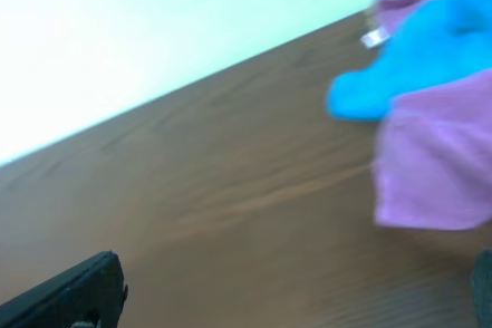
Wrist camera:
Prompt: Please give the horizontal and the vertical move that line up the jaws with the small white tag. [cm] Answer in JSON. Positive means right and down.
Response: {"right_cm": 10.5, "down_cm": -0.7}

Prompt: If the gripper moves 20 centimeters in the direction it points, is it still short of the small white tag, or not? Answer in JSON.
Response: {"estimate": true}

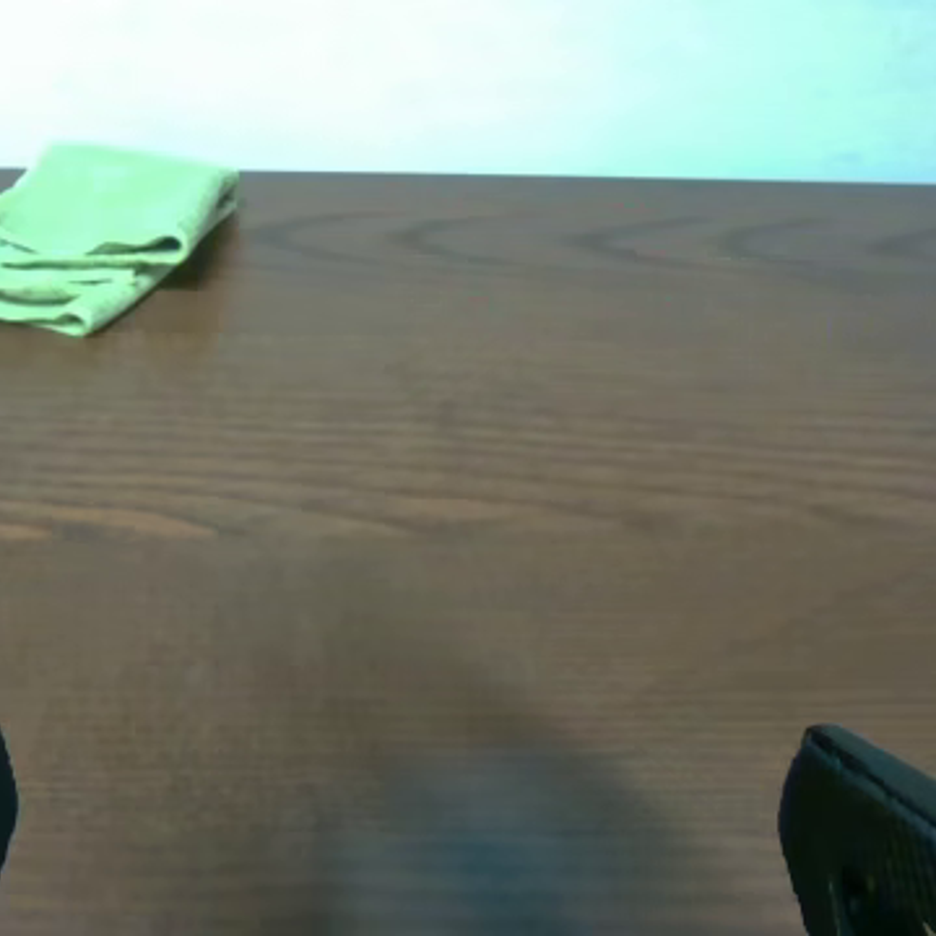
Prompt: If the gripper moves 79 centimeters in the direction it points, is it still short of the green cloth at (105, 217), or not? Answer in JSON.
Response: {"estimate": false}

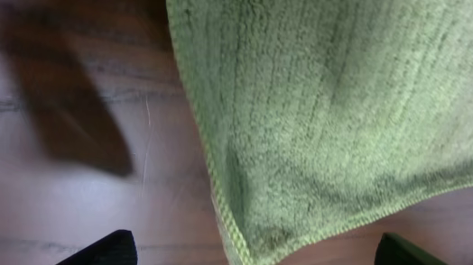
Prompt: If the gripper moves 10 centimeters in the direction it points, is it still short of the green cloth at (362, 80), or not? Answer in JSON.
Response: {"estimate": false}

